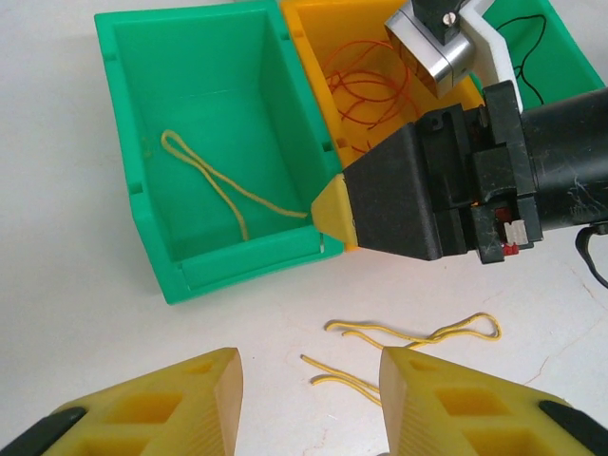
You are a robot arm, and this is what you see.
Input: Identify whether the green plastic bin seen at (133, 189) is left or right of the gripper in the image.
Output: Left.
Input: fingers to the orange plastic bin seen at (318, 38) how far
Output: 272 mm.
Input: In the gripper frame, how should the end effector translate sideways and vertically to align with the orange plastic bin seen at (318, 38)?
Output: Right by 8 mm, up by 79 mm.
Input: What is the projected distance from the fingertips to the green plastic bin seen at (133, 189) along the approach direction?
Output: 118 mm.
